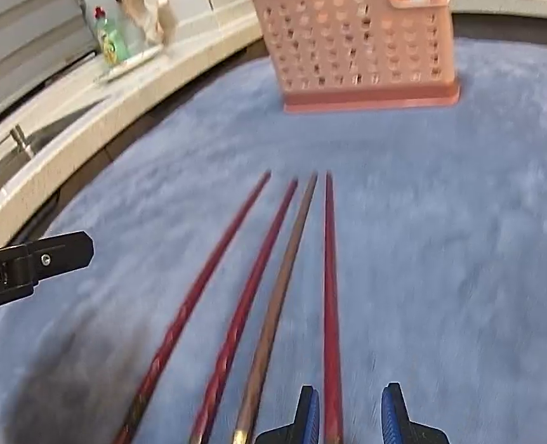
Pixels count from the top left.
Please tell me the depth of the blue-grey cloth at pixel (x=537, y=257) as seen from the camera.

approx. 17.9cm

Please tell me the depth of the point at (x=488, y=291) as seen from the camera.

approx. 17.4cm

Please tell me the depth of the point at (x=237, y=384) as seen from the camera.

approx. 18.2cm

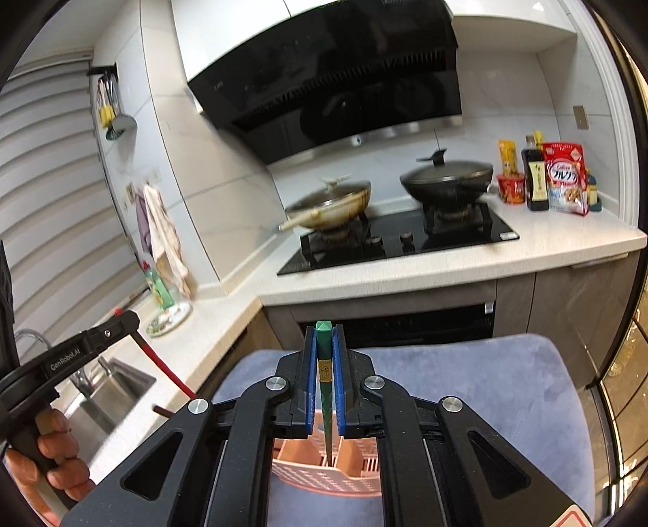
Please tell me the depth of the point at (x=387, y=85) as seen from the camera.

approx. 69.6cm

Please tell me the depth of the point at (x=501, y=223) as seen from the camera.

approx. 62.4cm

Please tell me the depth of the point at (x=221, y=182) as seen from the camera.

approx. 84.3cm

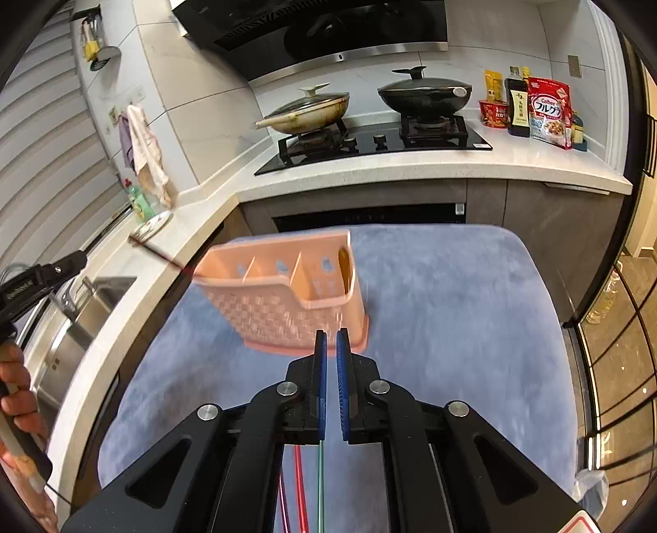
Please tell me the depth of the beige lidded pan at pixel (x=308, y=110) as seen from the camera.

approx. 68.6cm

Please tell me the depth of the green chopstick at pixel (x=321, y=484) as seen from the camera.

approx. 20.3cm

Please tell me the depth of the black gas hob at pixel (x=374, y=143) as seen from the camera.

approx. 72.8cm

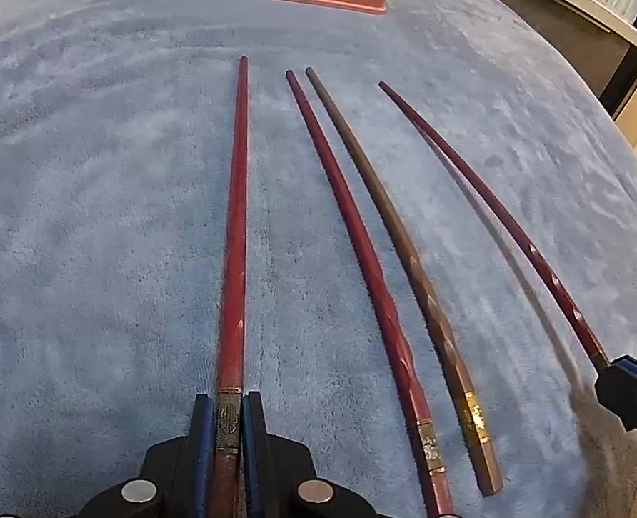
Please tell me the depth of the point at (x=306, y=132) as seen from the camera.

approx. 21.6cm

Please tell me the depth of the point at (x=184, y=174) as seen from the camera.

approx. 17.9cm

Please tell me the depth of the point at (x=111, y=403) as seen from the camera.

approx. 12.0cm

